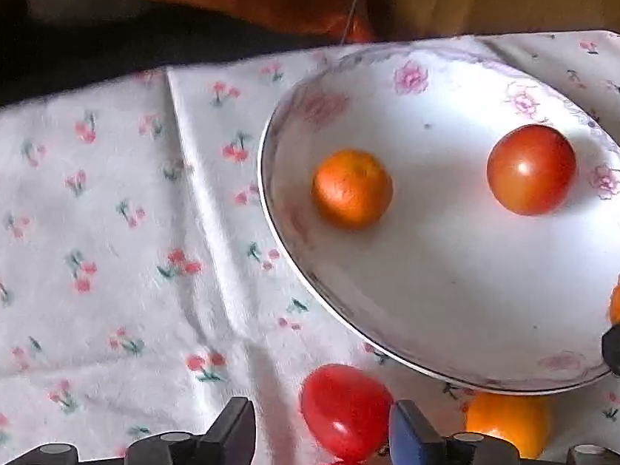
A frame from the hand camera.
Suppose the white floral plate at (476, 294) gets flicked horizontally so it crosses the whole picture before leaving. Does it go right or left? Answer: left
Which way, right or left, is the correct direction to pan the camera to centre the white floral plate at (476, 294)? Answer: right
